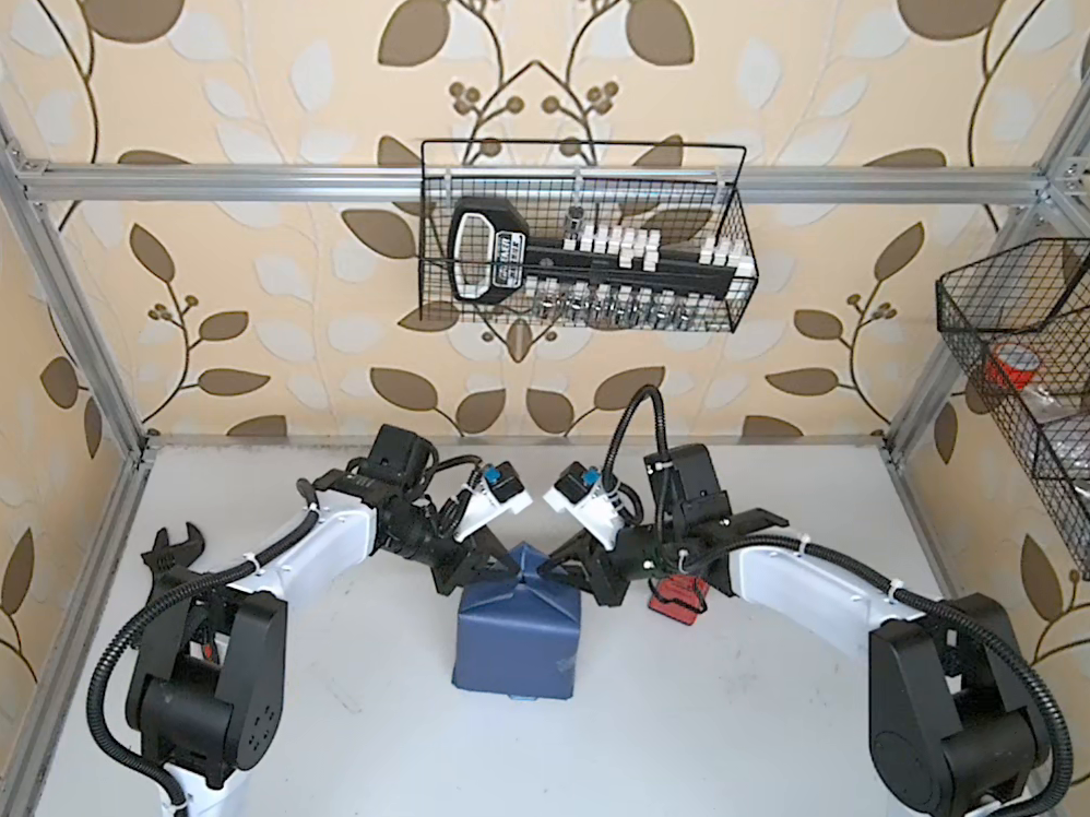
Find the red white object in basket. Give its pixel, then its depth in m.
(1008, 359), 0.899 m
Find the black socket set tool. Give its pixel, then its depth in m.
(588, 274), 0.869 m
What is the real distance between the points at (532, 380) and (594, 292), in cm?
30.0
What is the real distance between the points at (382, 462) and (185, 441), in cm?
57.0
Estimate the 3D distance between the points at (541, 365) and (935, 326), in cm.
49.0
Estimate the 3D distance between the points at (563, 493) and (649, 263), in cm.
25.3
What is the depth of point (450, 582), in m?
0.83
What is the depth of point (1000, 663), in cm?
52.8
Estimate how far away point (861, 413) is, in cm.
122.4
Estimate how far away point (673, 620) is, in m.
1.02
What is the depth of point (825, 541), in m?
1.11
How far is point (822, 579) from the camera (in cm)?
61.3
